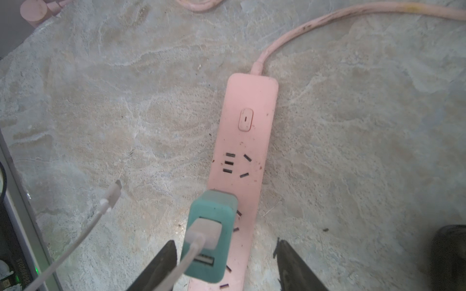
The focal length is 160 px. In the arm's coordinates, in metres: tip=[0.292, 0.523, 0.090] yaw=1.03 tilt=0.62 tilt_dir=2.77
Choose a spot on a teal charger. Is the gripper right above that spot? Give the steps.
Teal charger: at (214, 209)
Spot straight below the gripper: (226, 247)
Error right in the picture ≈ -0.007 m
Error up in the picture ≈ 0.020 m
Picture right, in the arm's axes = (cos(yaw), sin(yaw)) = (cos(1.03), sin(1.03)) = (0.515, 0.857)
Picture up, in the arm's axes = (-sin(yaw), cos(yaw)) = (-0.857, 0.515)
Move = error right * picture right + error up * picture up = -0.007 * (0.515, 0.857) + 0.020 * (-0.857, 0.515) = (-0.021, 0.004) m
Target = tip + move = (0.292, 0.523) + (-0.021, 0.004) = (0.271, 0.527) m
Distance to move = sqrt((-0.021)^2 + 0.004^2) = 0.021 m
Lined up (within 0.02 m)? 0.021 >= 0.02, so no
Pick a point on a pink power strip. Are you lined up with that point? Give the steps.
Pink power strip: at (247, 101)
Spot straight below the gripper: (226, 247)
Error right in the picture ≈ 0.013 m
Error up in the picture ≈ 0.099 m
Picture right, in the arm's axes = (cos(yaw), sin(yaw)) = (cos(1.03), sin(1.03)) = (0.515, 0.857)
Picture up, in the arm's axes = (-sin(yaw), cos(yaw)) = (-0.857, 0.515)
Move = error right * picture right + error up * picture up = 0.013 * (0.515, 0.857) + 0.099 * (-0.857, 0.515) = (-0.078, 0.062) m
Target = tip + move = (0.292, 0.523) + (-0.078, 0.062) = (0.214, 0.585) m
Distance to move = sqrt((-0.078)^2 + 0.062^2) = 0.100 m
Lined up (within 0.02 m)? 0.100 >= 0.02, so no
